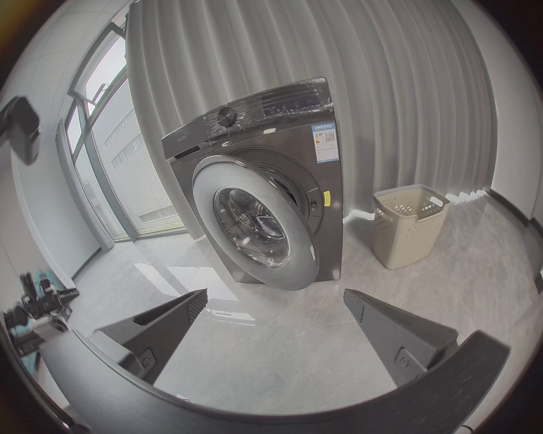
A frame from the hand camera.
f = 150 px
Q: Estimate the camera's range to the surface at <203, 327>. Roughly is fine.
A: 61 cm.
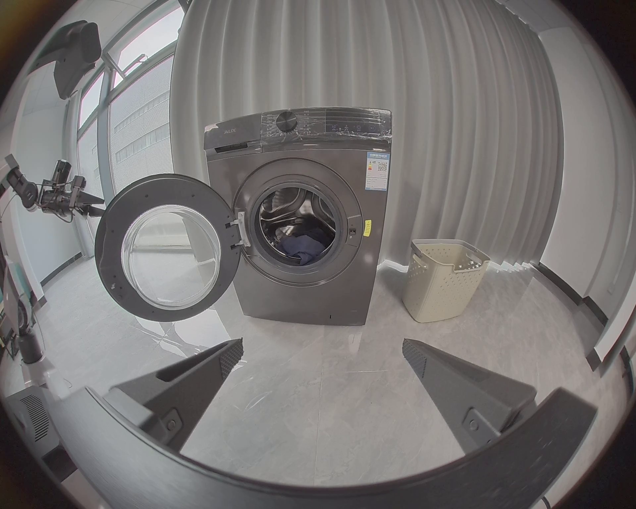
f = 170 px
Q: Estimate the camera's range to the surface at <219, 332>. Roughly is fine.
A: 70 cm.
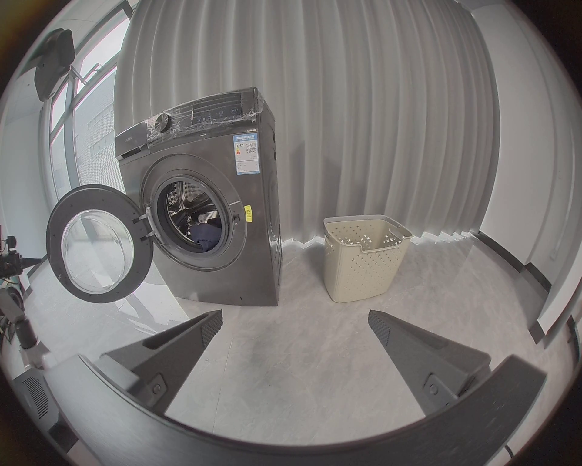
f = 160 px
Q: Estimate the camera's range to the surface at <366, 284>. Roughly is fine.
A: 65 cm.
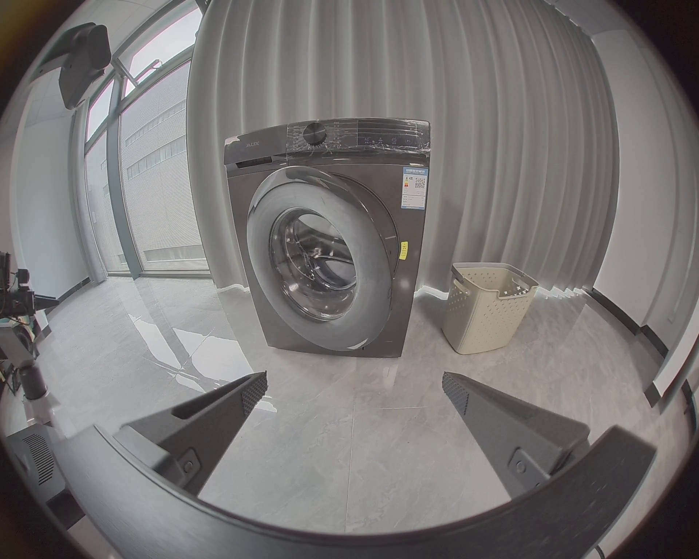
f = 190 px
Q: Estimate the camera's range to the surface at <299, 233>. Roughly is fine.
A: 57 cm.
